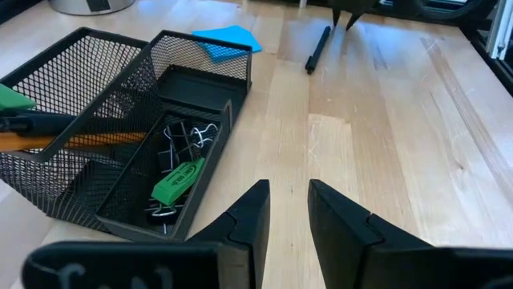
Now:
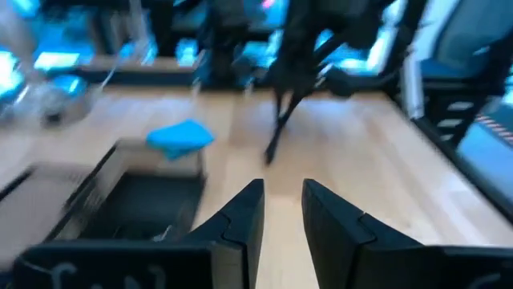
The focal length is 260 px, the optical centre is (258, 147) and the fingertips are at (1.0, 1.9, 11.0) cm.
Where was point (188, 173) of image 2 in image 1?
[234, 76]
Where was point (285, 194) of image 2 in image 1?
[333, 115]
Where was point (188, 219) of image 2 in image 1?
[230, 121]
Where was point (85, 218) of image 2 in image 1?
[129, 96]
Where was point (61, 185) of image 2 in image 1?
[112, 53]
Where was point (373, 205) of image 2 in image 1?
[425, 139]
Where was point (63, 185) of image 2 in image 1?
[115, 53]
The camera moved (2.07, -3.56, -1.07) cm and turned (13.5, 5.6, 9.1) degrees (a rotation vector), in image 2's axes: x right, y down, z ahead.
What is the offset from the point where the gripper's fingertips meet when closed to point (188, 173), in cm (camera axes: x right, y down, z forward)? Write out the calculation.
Same point in image 1: (234, 76)
Lens distortion: small
Without the rotation = (234, 76) rotated by (-13.5, -5.6, -9.1) degrees = (203, 145)
Parallax in y = 145 - 173 = -28 px
Pixels from centre = 145 - 147 = -2 px
Depth = (focal length * move down - pixels from centre * move ahead) / parallax = (260 * (-3.56) - (-2) * (-1.07)) / (-28) = (-925.6 - 2.14) / (-28) = -927.74 / (-28) = 33.1 cm
Right of the camera = (x - centre x) * depth / focal length = (188 - 258) * 33.1 / 260 = -8.9 cm
Down from the camera = (y - centre y) * depth / focal length = (173 - 147) * 33.1 / 260 = 3.3 cm
From the fingertips = (right, down, depth) - fingertips = (-8.9, 3.3, 33.1) - (1.0, 1.9, 11.0) = (-9.9, 1.4, 22.1) cm
Is that point where the fingertips would close? no
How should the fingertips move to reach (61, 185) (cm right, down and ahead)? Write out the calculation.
Same point in image 1: (112, 53)
Lens distortion: small
Without the rotation = (112, 53) rotated by (-13.5, -5.6, -9.1) degrees = (76, 140)
Parallax in y = 140 - 185 = -45 px
Pixels from centre = 140 - 147 = -7 px
Depth = (focal length * move down - pixels from centre * move ahead) / parallax = (260 * (-3.56) - (-7) * (-1.07)) / (-45) = (-925.6 - 7.49) / (-45) = -933.09 / (-45) = 20.7 cm
Right of the camera: about -15.9 cm
Down from the camera: about 3.1 cm
From the fingertips = (right, down, depth) - fingertips = (-15.9, 3.1, 20.7) - (1.0, 1.9, 11.0) = (-16.9, 1.2, 9.7) cm
Is that point where the fingertips would close? no
